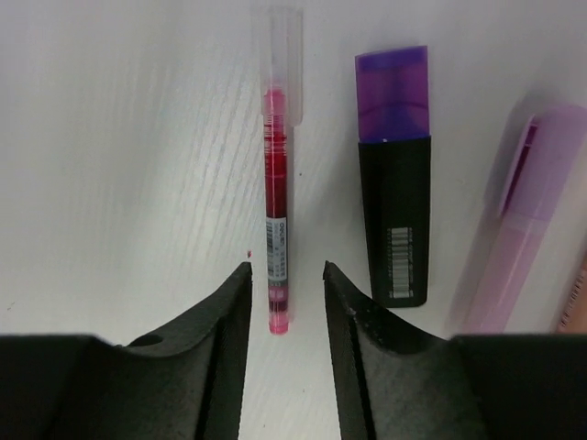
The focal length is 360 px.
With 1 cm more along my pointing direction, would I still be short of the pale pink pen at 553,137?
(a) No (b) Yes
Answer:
(b)
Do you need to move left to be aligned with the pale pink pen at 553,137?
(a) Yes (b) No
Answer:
(b)
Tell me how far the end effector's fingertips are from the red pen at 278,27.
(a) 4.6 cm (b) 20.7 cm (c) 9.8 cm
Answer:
(c)
